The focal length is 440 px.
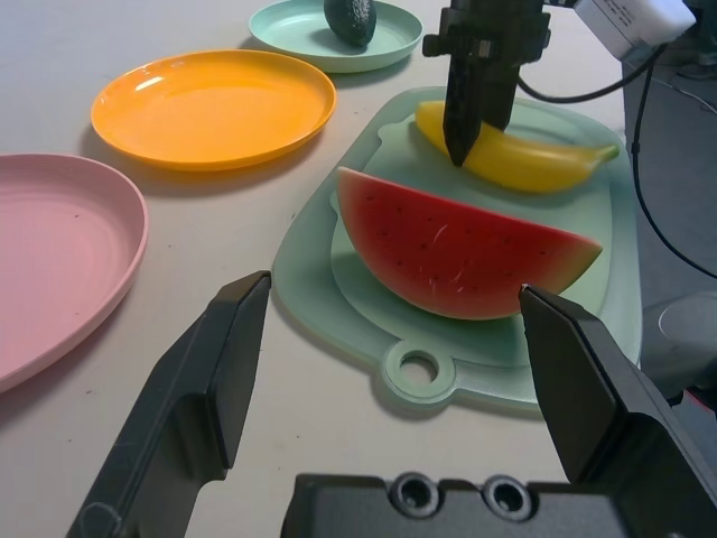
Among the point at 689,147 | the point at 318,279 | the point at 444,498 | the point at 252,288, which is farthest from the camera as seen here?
the point at 689,147

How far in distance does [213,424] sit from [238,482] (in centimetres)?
12.1

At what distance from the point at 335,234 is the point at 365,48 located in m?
0.324

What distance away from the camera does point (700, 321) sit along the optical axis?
0.371m

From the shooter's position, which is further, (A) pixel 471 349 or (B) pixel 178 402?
(A) pixel 471 349

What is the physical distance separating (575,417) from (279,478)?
135 millimetres

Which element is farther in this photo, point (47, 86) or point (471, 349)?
point (47, 86)

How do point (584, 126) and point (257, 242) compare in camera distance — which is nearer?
point (257, 242)

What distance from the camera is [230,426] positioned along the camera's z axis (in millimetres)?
91

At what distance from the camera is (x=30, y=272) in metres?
0.255

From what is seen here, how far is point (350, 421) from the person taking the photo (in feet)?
0.669

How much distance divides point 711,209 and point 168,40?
6.195 feet

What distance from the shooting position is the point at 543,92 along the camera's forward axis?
45.9cm

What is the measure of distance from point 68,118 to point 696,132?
246.4cm

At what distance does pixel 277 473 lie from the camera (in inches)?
7.41

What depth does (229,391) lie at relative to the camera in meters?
0.091

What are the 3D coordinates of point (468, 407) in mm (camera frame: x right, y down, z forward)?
(52, 65, 210)

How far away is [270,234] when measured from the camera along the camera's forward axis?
0.292m

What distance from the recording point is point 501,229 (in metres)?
0.202

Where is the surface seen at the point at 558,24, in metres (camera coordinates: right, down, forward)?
(0.280, -0.348, 0.615)

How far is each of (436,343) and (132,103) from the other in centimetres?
34.2

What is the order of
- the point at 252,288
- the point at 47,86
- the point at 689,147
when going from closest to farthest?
the point at 252,288 → the point at 47,86 → the point at 689,147

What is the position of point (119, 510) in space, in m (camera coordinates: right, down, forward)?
(-0.033, 0.033, 0.060)
